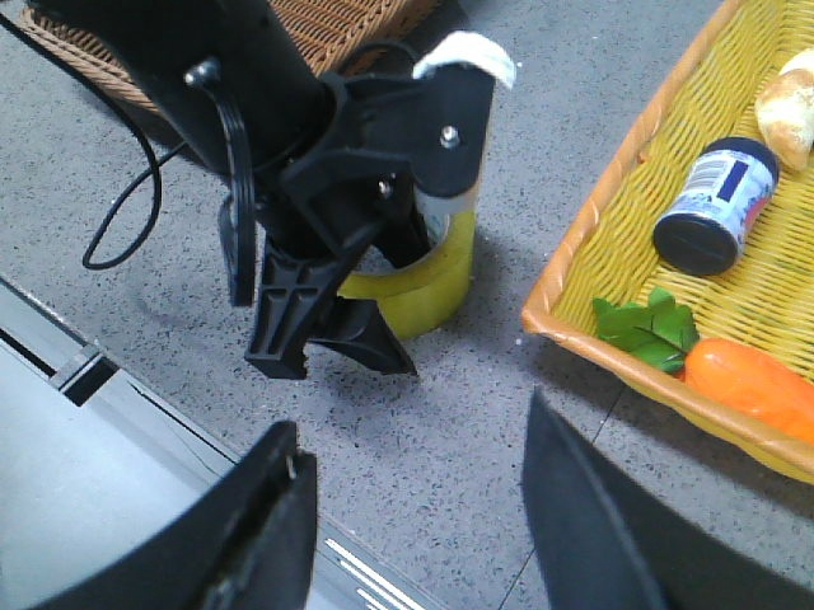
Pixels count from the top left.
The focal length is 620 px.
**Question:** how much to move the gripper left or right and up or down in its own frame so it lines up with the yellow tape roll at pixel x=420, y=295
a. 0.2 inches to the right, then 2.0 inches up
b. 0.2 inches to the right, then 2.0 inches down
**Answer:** b

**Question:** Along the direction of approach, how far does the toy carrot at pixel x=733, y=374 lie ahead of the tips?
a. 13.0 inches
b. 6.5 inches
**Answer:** b

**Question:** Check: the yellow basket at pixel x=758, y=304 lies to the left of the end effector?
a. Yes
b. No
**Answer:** b

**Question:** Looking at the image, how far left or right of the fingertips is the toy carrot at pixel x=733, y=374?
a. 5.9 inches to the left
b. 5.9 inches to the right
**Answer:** b

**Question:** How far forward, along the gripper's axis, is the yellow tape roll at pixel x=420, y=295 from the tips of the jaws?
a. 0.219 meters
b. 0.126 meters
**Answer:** a

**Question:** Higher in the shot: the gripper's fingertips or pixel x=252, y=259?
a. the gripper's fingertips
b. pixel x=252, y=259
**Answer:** b

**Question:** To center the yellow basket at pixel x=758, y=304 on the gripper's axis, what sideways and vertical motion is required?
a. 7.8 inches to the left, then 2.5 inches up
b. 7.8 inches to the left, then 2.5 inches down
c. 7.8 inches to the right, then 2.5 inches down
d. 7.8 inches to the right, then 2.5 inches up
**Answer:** c

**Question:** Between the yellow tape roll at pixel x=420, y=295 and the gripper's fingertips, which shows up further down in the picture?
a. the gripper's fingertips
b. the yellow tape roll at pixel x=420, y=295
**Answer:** a

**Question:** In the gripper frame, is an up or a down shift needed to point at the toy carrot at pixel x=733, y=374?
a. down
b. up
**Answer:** a

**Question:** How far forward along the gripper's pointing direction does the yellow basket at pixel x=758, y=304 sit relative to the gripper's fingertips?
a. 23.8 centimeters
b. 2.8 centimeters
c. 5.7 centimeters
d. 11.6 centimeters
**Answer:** a

